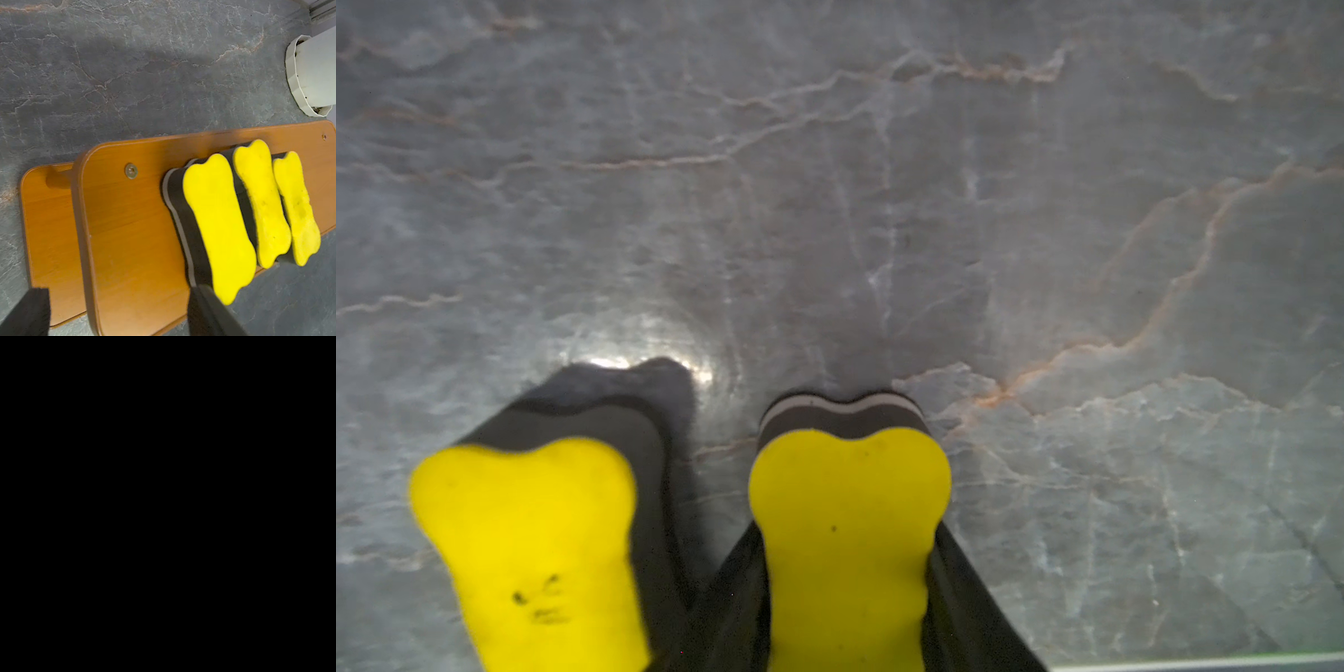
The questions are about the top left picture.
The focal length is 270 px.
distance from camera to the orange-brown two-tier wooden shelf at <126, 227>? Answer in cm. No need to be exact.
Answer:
14 cm
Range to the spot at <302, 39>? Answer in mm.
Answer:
611 mm
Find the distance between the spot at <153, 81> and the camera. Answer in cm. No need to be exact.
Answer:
35 cm
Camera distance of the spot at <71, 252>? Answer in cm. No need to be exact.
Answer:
25 cm
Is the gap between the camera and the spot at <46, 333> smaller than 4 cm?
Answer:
no
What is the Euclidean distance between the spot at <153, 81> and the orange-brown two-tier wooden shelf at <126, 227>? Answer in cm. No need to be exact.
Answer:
25 cm
